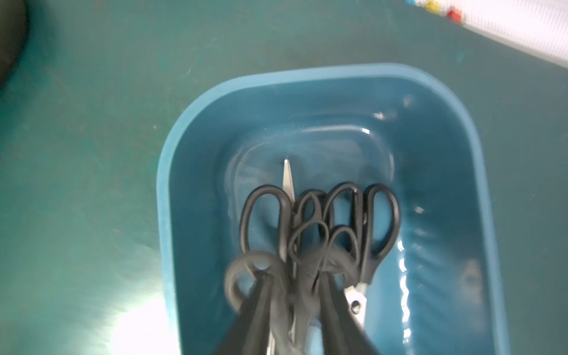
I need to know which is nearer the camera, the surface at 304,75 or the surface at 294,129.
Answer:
the surface at 304,75
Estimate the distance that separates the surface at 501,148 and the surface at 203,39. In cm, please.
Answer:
28.4 centimetres
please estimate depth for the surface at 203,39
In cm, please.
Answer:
17.0 centimetres
